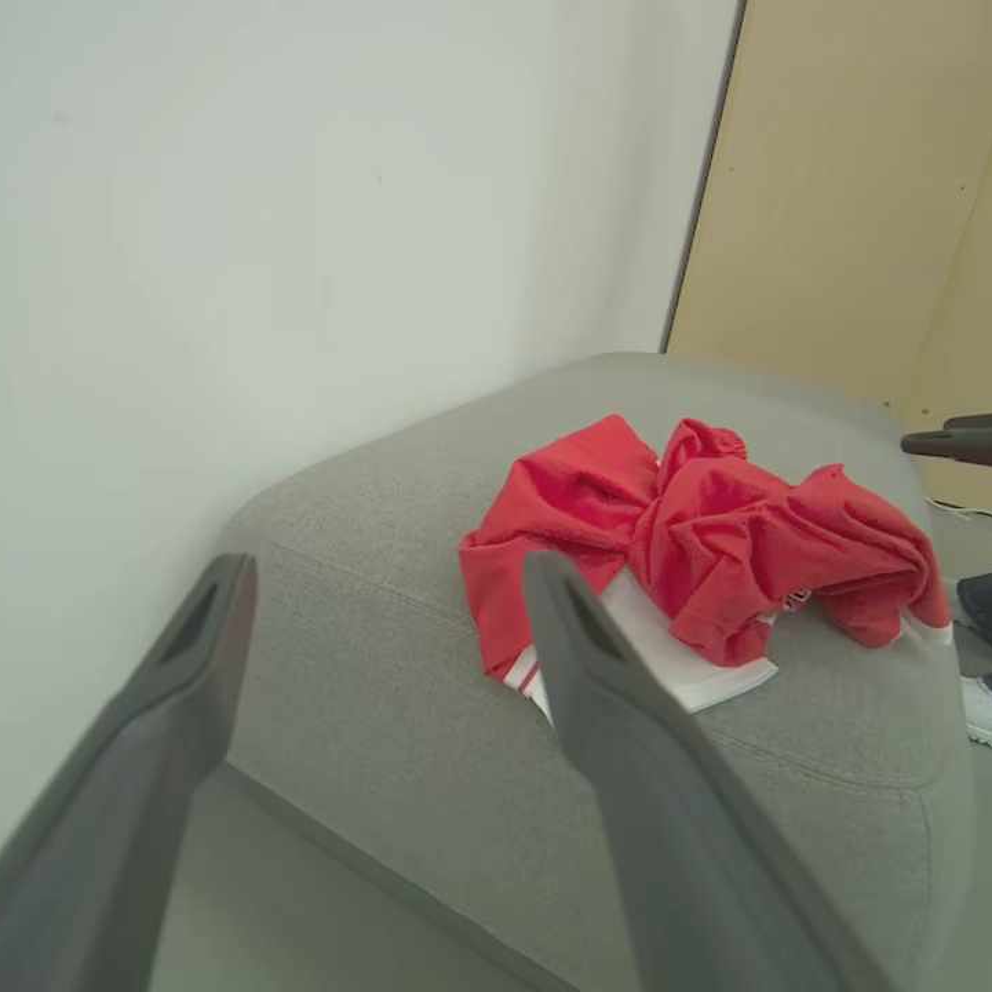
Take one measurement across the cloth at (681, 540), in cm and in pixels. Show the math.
Actual size: about 24.2 cm
Edge pixels: (459, 552), (917, 528)
Apparent size = sqrt((917 - 459)^2 + (552 - 528)^2) = 459 px
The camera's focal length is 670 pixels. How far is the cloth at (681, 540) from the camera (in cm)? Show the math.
Distance = focal length * actual size / apparent size = 670 * 24.2 / 459 = 35.3 cm
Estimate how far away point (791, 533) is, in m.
0.347
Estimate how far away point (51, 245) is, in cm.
40.6
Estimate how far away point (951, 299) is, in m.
1.428
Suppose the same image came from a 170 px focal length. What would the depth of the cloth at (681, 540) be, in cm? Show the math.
Distance = focal length * actual size / apparent size = 170 * 24.2 / 459 = 9.0 cm
